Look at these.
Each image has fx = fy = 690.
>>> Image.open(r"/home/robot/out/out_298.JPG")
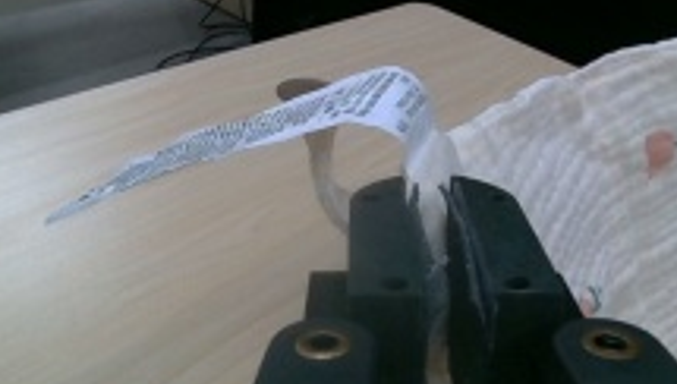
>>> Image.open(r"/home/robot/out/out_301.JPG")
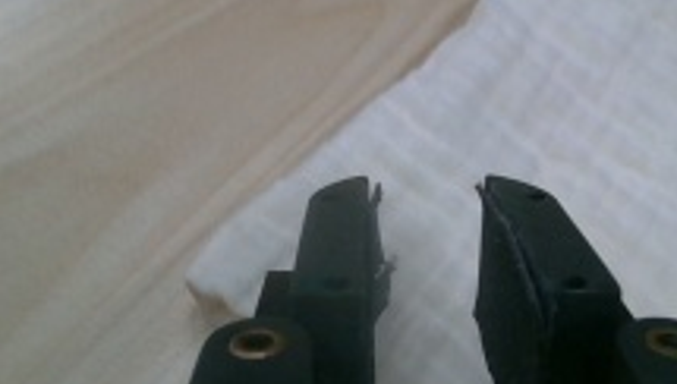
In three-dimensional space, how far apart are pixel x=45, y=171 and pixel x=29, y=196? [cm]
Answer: 0.7 centimeters.
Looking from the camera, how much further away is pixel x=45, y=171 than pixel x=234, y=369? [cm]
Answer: 7.9 centimeters.
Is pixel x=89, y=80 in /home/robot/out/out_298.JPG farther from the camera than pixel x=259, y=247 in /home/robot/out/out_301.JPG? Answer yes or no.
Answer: Yes.
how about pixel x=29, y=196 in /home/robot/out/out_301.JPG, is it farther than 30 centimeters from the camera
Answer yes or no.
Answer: No.
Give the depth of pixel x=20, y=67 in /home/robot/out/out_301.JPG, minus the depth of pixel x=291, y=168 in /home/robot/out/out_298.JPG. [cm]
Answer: -26.5 centimeters.
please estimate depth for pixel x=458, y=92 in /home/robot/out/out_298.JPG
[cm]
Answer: 54.4 centimeters.
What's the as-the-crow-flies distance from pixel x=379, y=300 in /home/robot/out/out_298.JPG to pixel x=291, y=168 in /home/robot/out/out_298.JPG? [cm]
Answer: 34.9 centimeters.
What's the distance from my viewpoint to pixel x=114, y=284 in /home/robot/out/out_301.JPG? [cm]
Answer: 13.3 centimeters.
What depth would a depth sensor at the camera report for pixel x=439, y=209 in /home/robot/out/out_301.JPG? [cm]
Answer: 14.2 centimeters.
